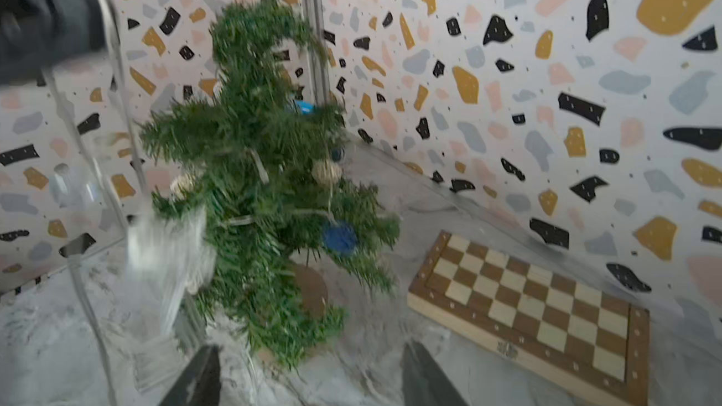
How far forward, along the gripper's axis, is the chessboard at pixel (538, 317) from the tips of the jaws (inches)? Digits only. 9.6
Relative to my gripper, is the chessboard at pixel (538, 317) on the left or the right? right
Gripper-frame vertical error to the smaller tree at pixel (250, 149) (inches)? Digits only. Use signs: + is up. -1.4
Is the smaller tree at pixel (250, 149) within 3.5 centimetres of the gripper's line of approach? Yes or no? no
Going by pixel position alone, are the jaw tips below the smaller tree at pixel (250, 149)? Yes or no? yes
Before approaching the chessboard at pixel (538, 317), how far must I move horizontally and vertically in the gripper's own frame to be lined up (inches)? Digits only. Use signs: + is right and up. (10.3, -10.4)
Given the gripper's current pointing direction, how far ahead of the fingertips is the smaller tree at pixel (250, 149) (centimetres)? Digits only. 18.9
